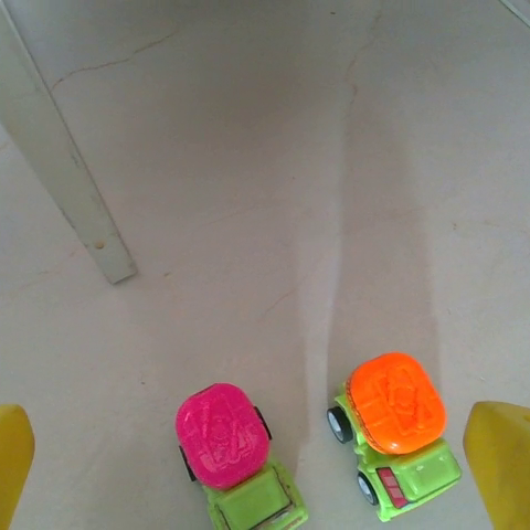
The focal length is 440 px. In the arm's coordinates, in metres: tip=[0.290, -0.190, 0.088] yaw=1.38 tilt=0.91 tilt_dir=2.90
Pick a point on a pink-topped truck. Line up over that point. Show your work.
Pink-topped truck: pixel (224, 436)
Spot straight below the gripper: (240, 440)
Error right in the picture ~ -0.004 m
Error up in the picture ~ 0.001 m
Picture right, in the arm's axes = (cos(yaw), sin(yaw)) = (cos(1.38), sin(1.38)) = (0.190, 0.982)
Picture up, in the arm's axes = (-sin(yaw), cos(yaw)) = (-0.982, 0.190)
Move = error right * picture right + error up * picture up = -0.004 * (0.190, 0.982) + 0.001 * (-0.982, 0.190) = (-0.002, -0.004) m
New position = tip + move = (0.290, -0.190) + (-0.002, -0.004) = (0.288, -0.194) m
Length of the move = sqrt((-0.002)**2 + (-0.004)**2) = 0.004 m
Lined up before the move (within 0.02 m)? 0.004 < 0.02, so yes
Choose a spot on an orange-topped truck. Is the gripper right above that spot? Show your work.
Orange-topped truck: pixel (396, 407)
Spot straight below the gripper: (240, 440)
Error right in the picture ~ 0.049 m
Error up in the picture ~ 0.009 m
Picture right, in the arm's axes = (cos(yaw), sin(yaw)) = (cos(1.38), sin(1.38)) = (0.190, 0.982)
Picture up, in the arm's axes = (-sin(yaw), cos(yaw)) = (-0.982, 0.190)
Move = error right * picture right + error up * picture up = 0.049 * (0.190, 0.982) + 0.009 * (-0.982, 0.190) = (0.000, 0.050) m
New position = tip + move = (0.290, -0.190) + (0.000, 0.050) = (0.290, -0.140) m
Length of the move = sqrt(0.000**2 + 0.050**2) = 0.050 m
Lined up (within 0.02 m)? 0.050 >= 0.02, so no
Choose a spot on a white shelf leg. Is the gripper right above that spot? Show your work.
White shelf leg: pixel (51, 144)
Spot straight below the gripper: (240, 440)
Error right in the picture ~ -0.048 m
Error up in the picture ~ 0.064 m
Picture right, in the arm's axes = (cos(yaw), sin(yaw)) = (cos(1.38), sin(1.38)) = (0.190, 0.982)
Picture up, in the arm's axes = (-sin(yaw), cos(yaw)) = (-0.982, 0.190)
Move = error right * picture right + error up * picture up = -0.048 * (0.190, 0.982) + 0.064 * (-0.982, 0.190) = (-0.072, -0.035) m
New position = tip + move = (0.290, -0.190) + (-0.072, -0.035) = (0.218, -0.225) m
Length of the move = sqrt((-0.072)**2 + (-0.035)**2) = 0.080 m
Lined up (within 0.02 m)? 0.080 >= 0.02, so no
